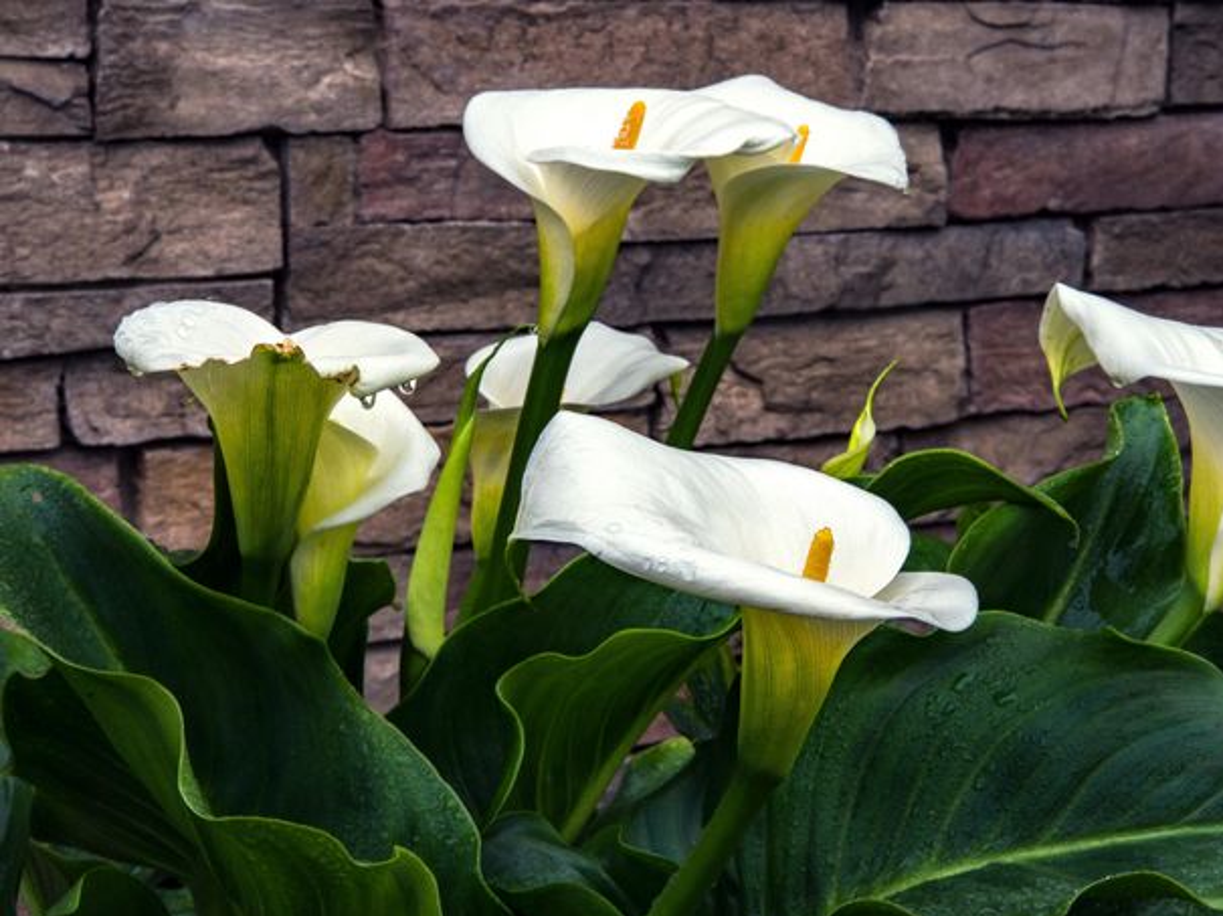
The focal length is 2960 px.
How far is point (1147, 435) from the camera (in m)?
0.967
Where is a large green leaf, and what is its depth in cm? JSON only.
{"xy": [560, 631], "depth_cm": 92.6}
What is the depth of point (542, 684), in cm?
87.8
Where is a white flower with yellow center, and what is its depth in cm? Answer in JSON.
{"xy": [1221, 415], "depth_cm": 85.6}
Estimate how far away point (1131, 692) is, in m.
0.858
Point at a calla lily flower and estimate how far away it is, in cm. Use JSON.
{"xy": [742, 559], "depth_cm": 75.1}
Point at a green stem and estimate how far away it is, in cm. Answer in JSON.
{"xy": [526, 433], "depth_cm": 89.9}
